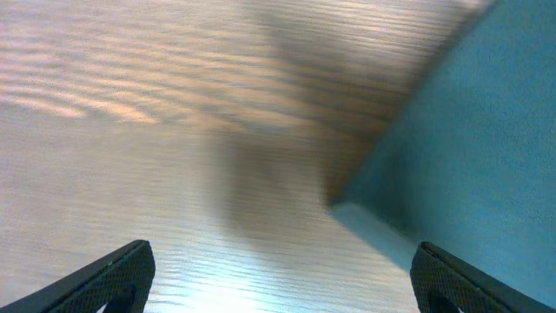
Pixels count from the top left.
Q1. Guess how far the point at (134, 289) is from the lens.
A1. 0.085 m

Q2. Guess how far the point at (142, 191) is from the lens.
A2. 0.216 m

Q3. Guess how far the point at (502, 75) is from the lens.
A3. 0.239 m

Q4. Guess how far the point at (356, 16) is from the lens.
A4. 0.260 m

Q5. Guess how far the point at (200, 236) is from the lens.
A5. 0.210 m

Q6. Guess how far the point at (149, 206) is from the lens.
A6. 0.214 m

